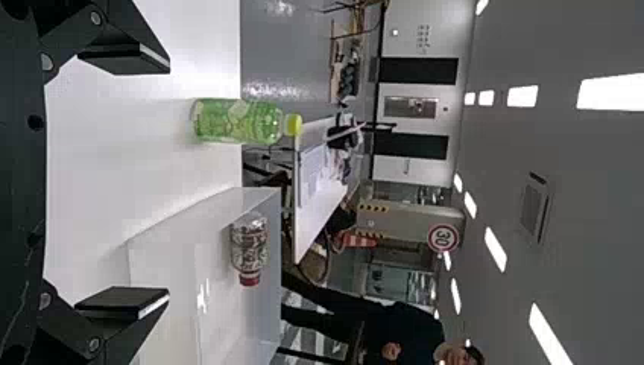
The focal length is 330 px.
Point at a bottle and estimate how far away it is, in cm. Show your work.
Pixel: (231, 120)
Edges: (191, 118), (301, 124)
Apparent size = √((301 - 191)² + (124 - 118)²) = 110 px
Real size ≈ 15.6 cm
Depth = focal length · real size / apparent size = 330 · 15.6 / 110 = 46.8 cm
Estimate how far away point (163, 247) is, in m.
0.35
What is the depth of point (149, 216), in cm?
40.2
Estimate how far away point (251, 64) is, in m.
2.51
